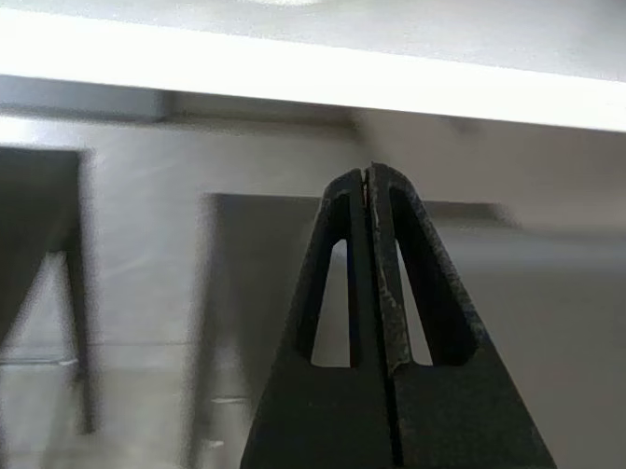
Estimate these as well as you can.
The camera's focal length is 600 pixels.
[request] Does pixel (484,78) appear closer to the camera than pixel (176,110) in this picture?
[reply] Yes
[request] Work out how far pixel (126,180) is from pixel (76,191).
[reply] About 1.15 meters
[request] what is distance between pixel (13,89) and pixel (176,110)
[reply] About 0.56 meters
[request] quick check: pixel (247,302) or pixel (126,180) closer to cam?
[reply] Pixel (247,302)
